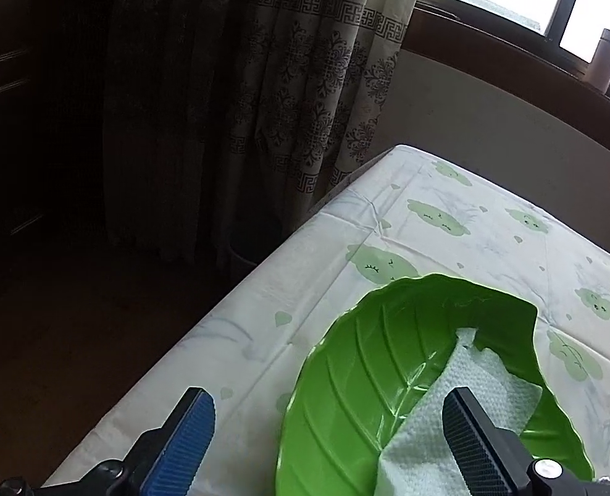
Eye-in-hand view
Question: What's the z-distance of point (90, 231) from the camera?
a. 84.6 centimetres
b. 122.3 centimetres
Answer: b. 122.3 centimetres

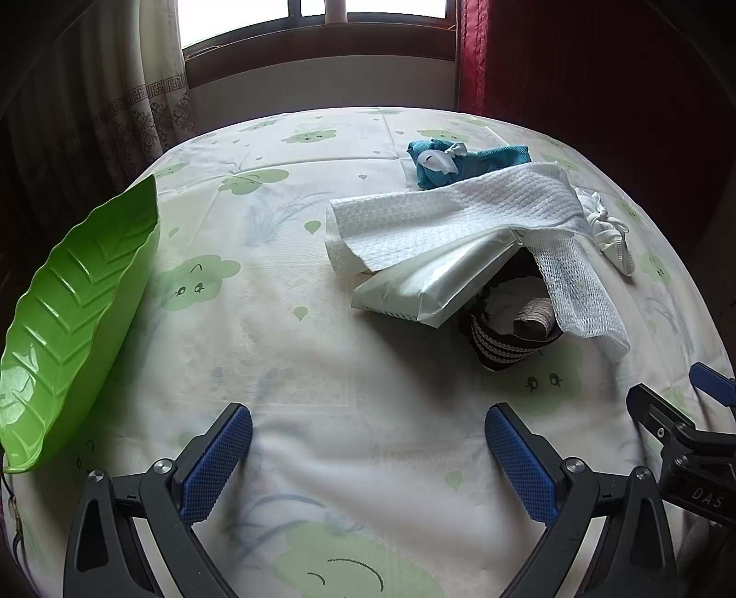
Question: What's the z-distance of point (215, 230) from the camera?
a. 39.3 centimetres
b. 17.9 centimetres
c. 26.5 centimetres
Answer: b. 17.9 centimetres

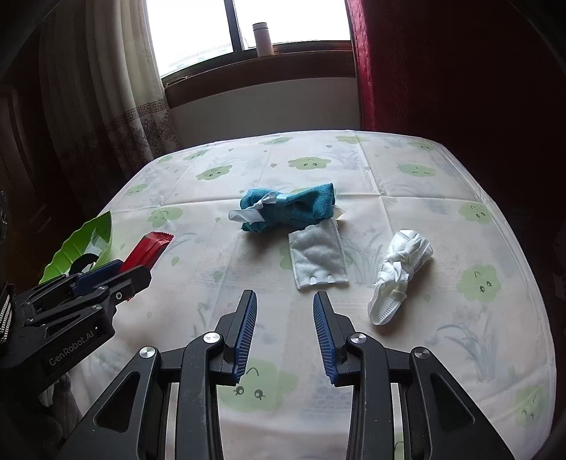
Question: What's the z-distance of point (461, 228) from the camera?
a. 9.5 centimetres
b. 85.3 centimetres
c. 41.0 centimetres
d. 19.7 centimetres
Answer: d. 19.7 centimetres

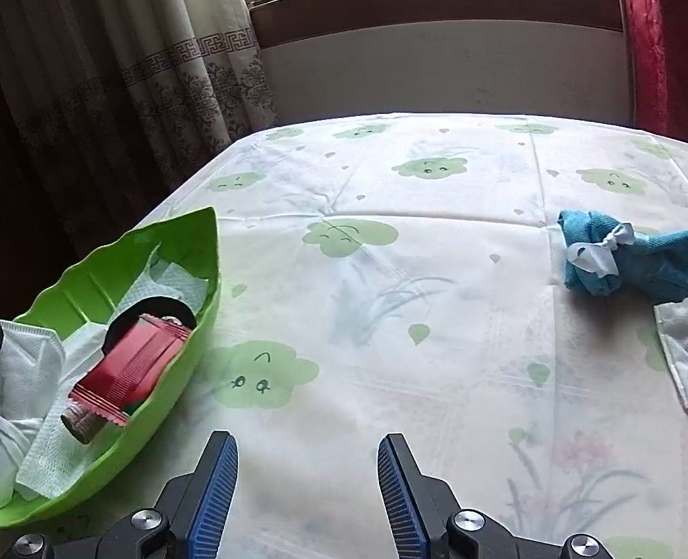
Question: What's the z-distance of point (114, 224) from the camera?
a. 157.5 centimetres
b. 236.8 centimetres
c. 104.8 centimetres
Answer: c. 104.8 centimetres

